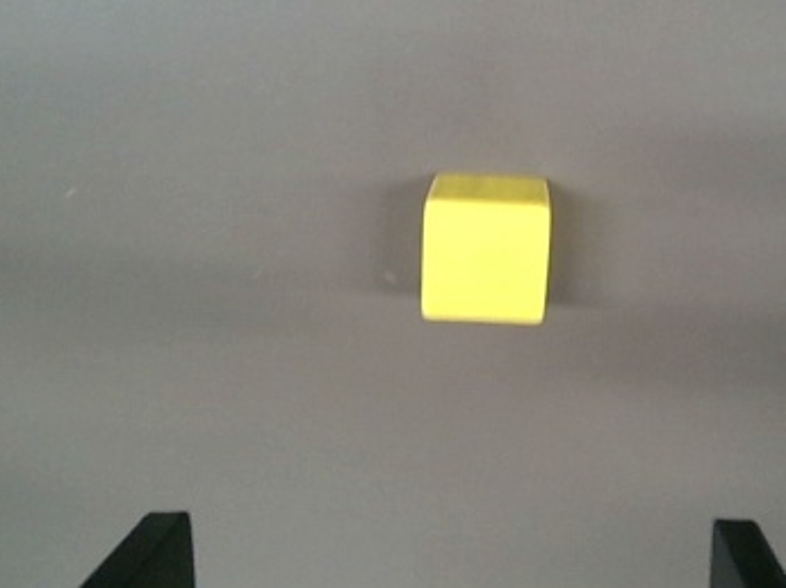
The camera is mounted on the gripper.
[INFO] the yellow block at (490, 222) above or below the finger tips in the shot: Above.
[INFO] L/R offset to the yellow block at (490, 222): Right by 0.002 m.
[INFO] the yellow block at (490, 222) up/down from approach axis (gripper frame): Up by 0.038 m.
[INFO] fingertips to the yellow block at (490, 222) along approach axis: 0.186 m.
